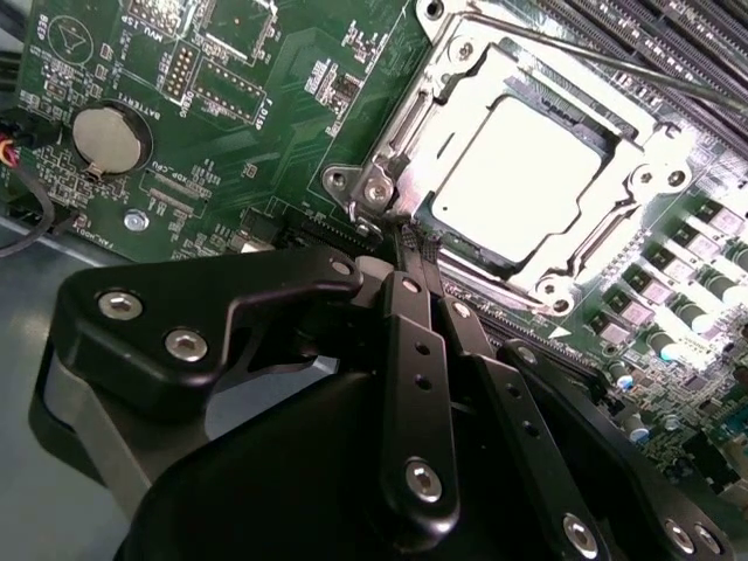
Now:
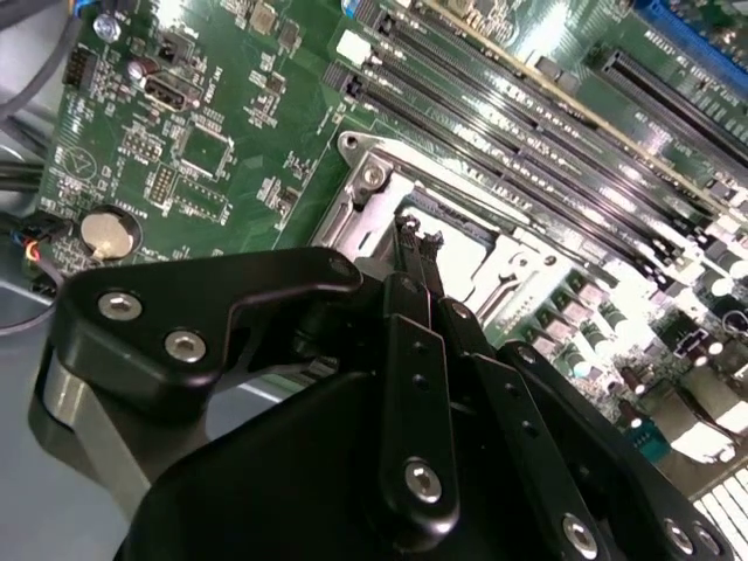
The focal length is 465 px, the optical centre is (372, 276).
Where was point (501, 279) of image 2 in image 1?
[615, 203]
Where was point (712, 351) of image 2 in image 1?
out of view
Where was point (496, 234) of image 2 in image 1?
[615, 138]
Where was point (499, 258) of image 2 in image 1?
[616, 173]
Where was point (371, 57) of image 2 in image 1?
out of view
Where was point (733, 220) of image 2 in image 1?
out of view
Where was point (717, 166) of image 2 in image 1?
out of view
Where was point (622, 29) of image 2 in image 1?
out of view
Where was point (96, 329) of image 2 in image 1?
on the gripper
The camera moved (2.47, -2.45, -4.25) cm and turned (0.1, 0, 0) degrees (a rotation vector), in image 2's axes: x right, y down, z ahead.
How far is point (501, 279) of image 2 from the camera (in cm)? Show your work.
Same point in image 1: (615, 203)
Lens distortion: small
With the camera's turn undone = (615, 203) rotated by (-0.1, 0, 0) degrees = (615, 204)
Shift in x = 615 - 501 = 114 px
Pixels from centre = 615 - 372 = 243 px
Depth = (focal length * move right - pixels from centre * move ahead) / shift = (465 * 2.47 - 243 * (-4.25)) / 114 = (1148.55 - (-1032.75)) / 114 = 2181.3 / 114 = 19.1 cm
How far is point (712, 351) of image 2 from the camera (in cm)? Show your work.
Same point in image 1: out of view, so can't triangulate
Depth ~ 19.8 cm
